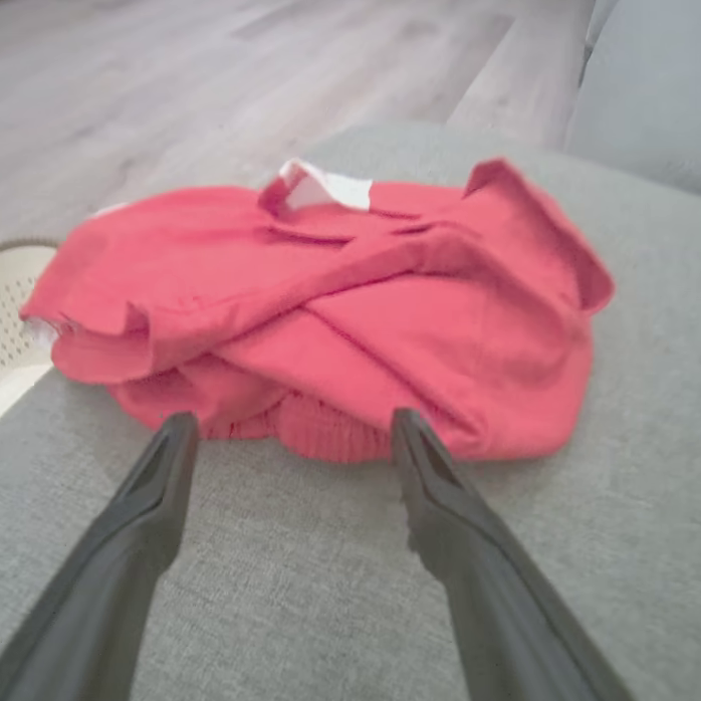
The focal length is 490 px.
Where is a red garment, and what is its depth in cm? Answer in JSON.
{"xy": [275, 317], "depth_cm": 14.6}
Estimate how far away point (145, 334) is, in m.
0.14
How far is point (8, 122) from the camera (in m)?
1.05
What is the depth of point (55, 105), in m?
1.11
